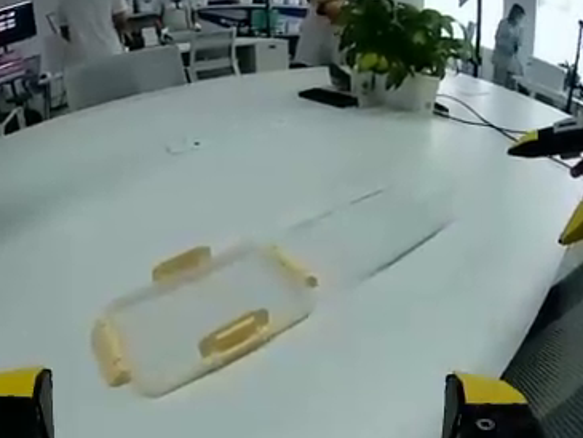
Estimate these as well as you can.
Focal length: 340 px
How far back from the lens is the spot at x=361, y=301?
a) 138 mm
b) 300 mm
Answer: b) 300 mm
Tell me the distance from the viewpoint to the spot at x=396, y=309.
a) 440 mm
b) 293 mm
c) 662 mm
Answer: b) 293 mm
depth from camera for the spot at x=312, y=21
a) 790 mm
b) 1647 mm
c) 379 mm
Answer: b) 1647 mm
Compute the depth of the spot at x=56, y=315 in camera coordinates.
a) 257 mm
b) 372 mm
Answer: a) 257 mm
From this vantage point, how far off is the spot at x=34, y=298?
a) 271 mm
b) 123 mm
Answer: a) 271 mm
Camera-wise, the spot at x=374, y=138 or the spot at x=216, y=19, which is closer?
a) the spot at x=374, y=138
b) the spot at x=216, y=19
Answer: a) the spot at x=374, y=138
